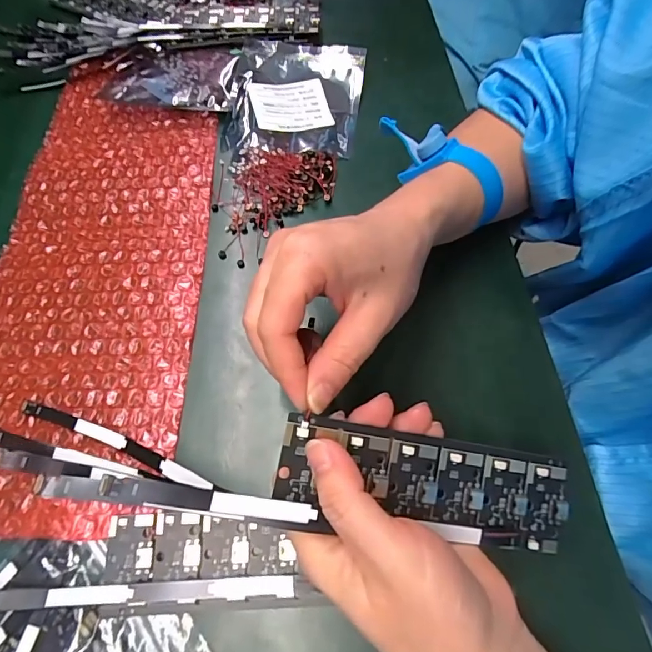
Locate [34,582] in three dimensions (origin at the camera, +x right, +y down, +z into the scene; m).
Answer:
(-0.137, 0.118, 0.203)

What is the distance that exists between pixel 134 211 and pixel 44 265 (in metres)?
0.067

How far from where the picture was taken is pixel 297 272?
0.147m

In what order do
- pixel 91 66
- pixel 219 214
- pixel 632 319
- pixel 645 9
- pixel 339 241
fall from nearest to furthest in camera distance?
pixel 339 241 → pixel 645 9 → pixel 632 319 → pixel 219 214 → pixel 91 66

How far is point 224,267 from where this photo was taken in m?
0.268

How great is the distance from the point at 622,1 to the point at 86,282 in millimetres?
322

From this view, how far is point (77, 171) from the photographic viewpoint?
0.290 metres

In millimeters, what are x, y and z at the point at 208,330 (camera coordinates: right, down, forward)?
(-73, 1, 252)

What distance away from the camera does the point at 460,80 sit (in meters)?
0.613

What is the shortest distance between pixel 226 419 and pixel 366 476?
9.4 cm

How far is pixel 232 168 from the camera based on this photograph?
284 mm

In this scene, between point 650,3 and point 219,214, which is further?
point 219,214

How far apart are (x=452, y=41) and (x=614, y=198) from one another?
575mm

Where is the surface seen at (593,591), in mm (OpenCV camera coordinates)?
(117, 115, 203)

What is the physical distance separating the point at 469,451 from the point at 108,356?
19.9 centimetres

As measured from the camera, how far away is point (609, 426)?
9.74 inches

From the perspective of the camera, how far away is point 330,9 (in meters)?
0.363

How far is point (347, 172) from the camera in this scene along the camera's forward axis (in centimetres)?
29.0

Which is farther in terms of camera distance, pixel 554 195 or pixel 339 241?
pixel 554 195

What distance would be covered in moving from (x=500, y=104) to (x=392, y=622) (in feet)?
0.820

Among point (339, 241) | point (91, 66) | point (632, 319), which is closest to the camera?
point (339, 241)

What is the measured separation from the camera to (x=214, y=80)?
0.997 feet

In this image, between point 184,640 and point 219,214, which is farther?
point 219,214
